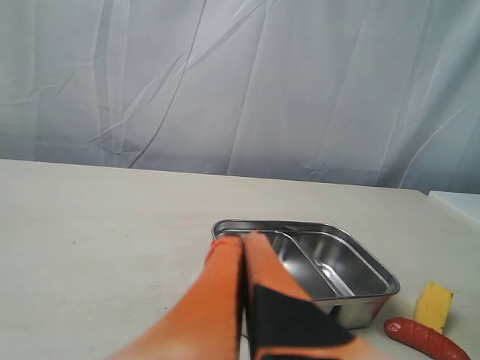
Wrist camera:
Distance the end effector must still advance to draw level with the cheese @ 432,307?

Estimated 26.7 centimeters.

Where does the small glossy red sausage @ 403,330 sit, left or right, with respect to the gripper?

That's right.

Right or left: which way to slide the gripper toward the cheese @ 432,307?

Should be right.

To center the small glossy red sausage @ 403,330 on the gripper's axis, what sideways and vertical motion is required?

Go 18.8 centimeters to the right and 26.0 centimeters down.

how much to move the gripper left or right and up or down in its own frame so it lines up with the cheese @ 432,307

To center the cheese @ 432,307 on the tool axis, the gripper moves 23.6 centimeters to the right and 25.5 centimeters down.

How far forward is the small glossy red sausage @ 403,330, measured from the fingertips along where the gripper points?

About 23.5 centimeters.

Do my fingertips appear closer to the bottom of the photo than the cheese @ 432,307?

No.

